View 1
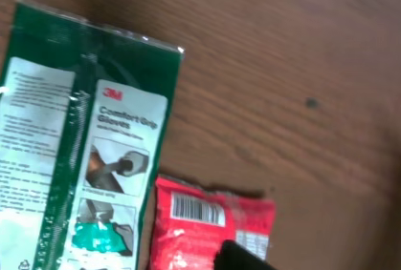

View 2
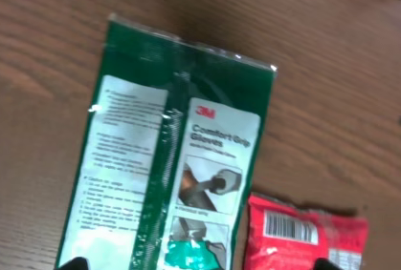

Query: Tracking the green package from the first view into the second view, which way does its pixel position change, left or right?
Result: right
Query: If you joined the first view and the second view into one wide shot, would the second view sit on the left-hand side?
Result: yes
